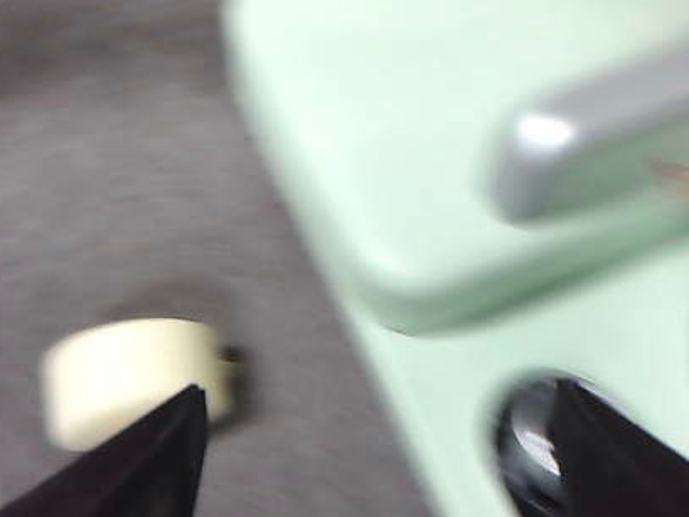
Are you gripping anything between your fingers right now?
No, I don't appear to be gripping anything, as my dark fingers look open and apart.
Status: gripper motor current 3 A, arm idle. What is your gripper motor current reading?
My gripper motor current is 3 A.
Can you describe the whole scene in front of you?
The view is blurry and shows a pale green object with a silver handle and a shiny dark rounded part on the right. A cream-coloured rounded object lies on a dark grey surface to the left. My dark gripper fingers show at the bottom corners.
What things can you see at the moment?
I can see a pale green object with a silver handle and a shiny dark rounded part, a cream rounded object, a grey surface and my dark gripper fingers.
Say the depth of point (561, 236).
10.0 inches
